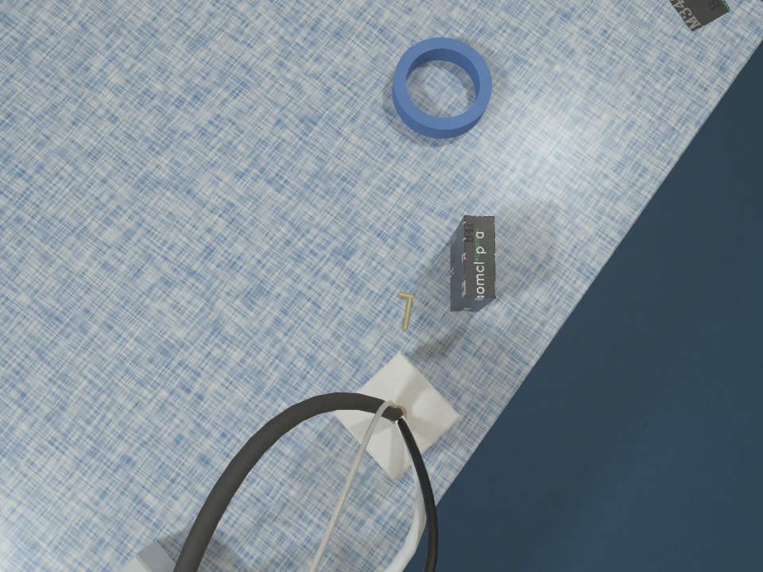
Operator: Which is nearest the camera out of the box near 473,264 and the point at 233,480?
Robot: point at 233,480
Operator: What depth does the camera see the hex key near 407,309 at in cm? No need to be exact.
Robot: 68
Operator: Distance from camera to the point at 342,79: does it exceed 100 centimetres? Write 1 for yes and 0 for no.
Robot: 0
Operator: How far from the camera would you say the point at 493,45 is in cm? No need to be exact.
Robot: 74
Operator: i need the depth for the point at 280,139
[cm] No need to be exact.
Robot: 71
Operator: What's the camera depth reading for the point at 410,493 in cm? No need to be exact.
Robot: 65
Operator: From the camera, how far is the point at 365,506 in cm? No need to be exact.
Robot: 65
